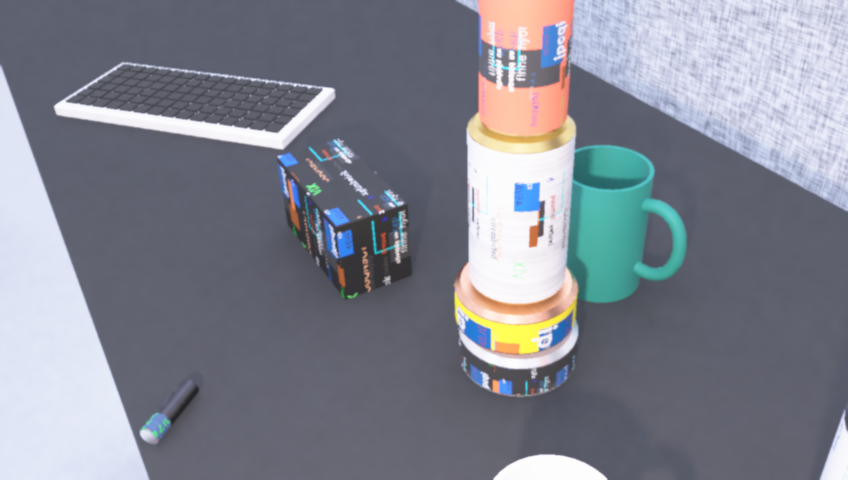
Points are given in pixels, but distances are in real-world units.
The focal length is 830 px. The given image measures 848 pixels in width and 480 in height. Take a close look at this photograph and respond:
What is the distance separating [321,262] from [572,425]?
0.854ft

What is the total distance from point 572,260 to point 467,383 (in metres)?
0.13

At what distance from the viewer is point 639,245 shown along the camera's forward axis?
0.65m

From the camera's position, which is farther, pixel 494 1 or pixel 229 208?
pixel 229 208

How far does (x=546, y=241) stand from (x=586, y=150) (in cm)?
15.9

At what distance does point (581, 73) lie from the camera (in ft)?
3.35

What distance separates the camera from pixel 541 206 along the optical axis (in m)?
0.51

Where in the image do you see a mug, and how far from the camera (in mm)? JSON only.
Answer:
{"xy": [615, 223], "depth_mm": 621}

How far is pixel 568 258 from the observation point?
657mm

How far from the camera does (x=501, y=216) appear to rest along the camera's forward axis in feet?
1.69

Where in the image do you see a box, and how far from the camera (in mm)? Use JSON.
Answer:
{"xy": [346, 217], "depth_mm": 648}

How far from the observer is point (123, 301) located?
2.267 ft

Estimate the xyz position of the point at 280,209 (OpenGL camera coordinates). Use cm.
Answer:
(-13.7, 2.9, -79.7)

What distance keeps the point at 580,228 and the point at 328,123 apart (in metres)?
0.40

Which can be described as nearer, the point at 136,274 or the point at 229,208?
the point at 136,274

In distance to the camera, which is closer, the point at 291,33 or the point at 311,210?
the point at 311,210

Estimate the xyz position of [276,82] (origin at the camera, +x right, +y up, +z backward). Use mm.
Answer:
(-176, 188, -995)

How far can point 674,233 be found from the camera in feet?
2.01

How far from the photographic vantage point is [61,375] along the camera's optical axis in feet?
5.41
